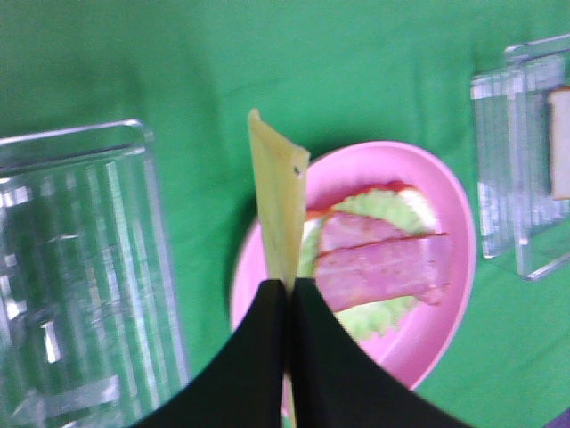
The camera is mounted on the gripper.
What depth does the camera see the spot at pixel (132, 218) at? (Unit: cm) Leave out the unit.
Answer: 26.8
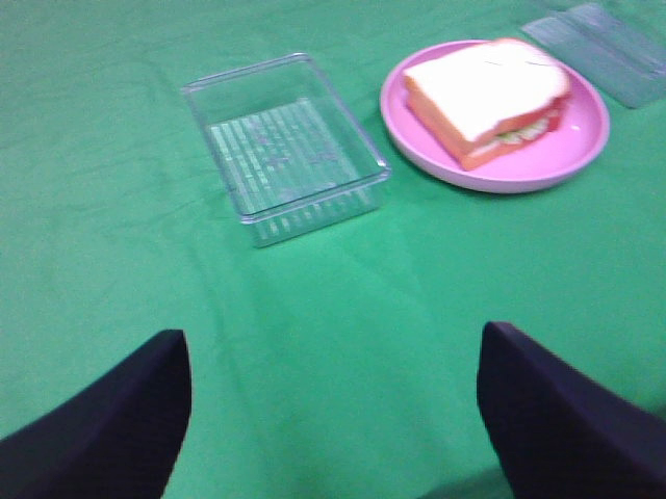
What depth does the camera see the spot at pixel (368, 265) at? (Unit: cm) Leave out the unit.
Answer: 42.5
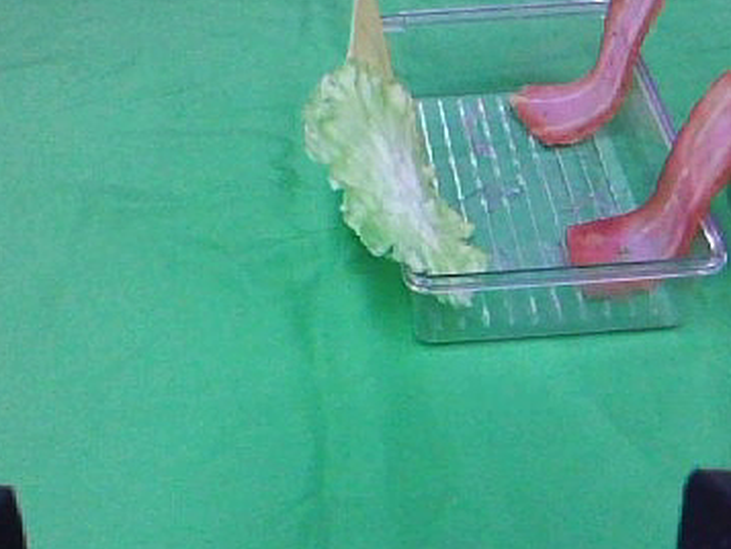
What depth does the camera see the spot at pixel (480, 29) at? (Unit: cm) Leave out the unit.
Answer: 54.4
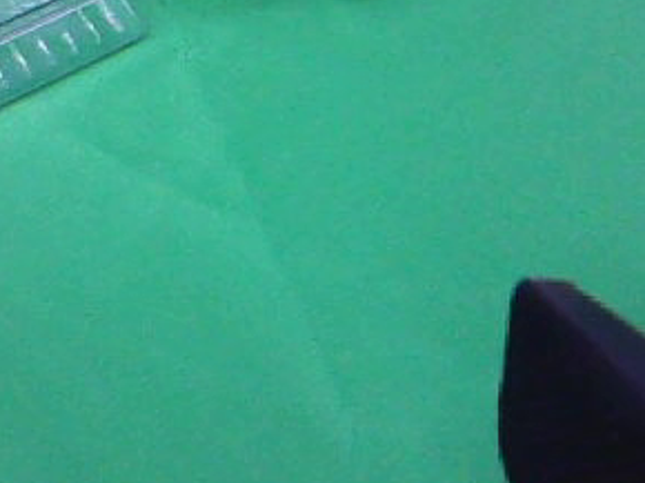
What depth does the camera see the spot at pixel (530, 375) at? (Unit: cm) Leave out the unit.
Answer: 11.8
